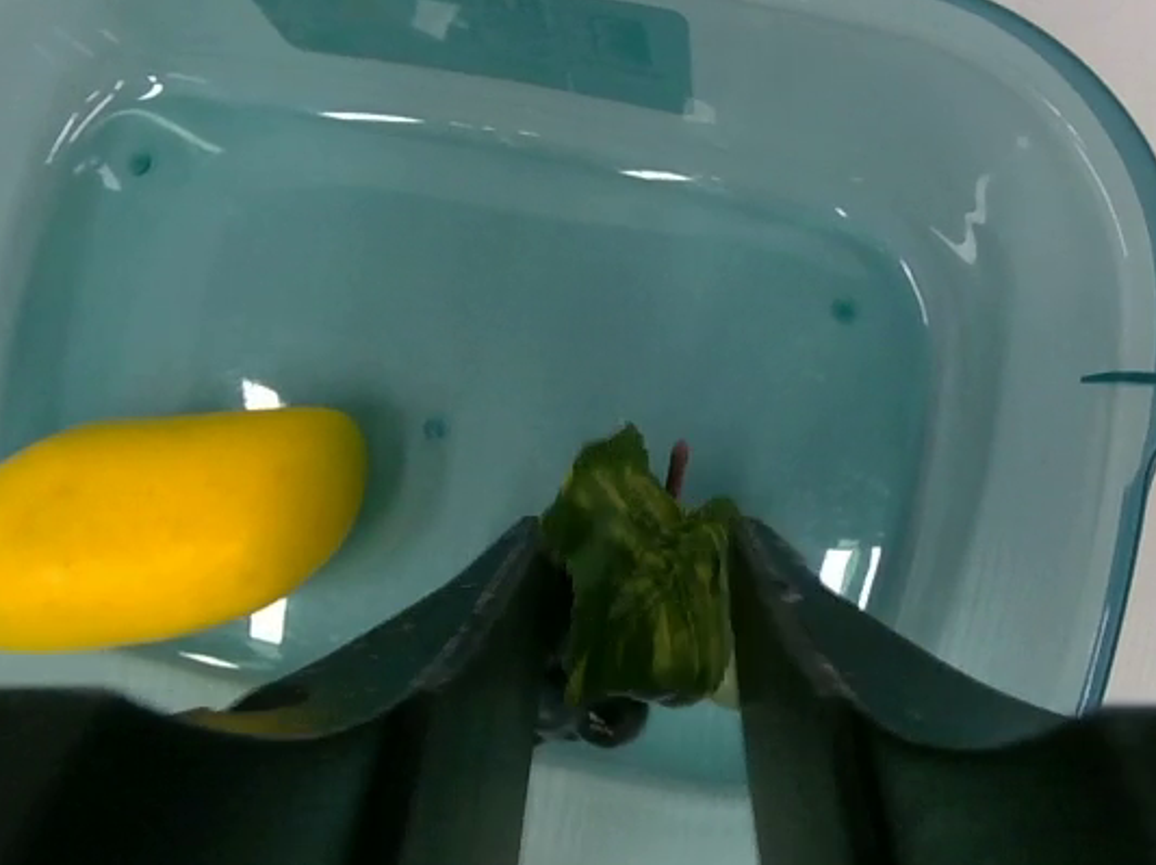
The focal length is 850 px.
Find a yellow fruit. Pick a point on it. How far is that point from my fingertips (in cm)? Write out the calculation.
Where the fingertips would meet: at (637, 534), depth ~ 14.9 cm
Yellow fruit: at (135, 530), depth ~ 21.9 cm
Ahead = object depth - fingertip depth = 21.9 - 14.9 = 7.0 cm
Right of the fingertips ~ -13.3 cm
Down from the fingertips ~ 0.9 cm
Total distance = sqrt(ahead**2 + right**2 + down**2) = sqrt(7.0**2 + (-13.3)**2 + 0.9**2) = 15.1 cm
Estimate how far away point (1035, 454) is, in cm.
20.9
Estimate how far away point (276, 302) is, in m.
0.276
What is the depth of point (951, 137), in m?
0.204
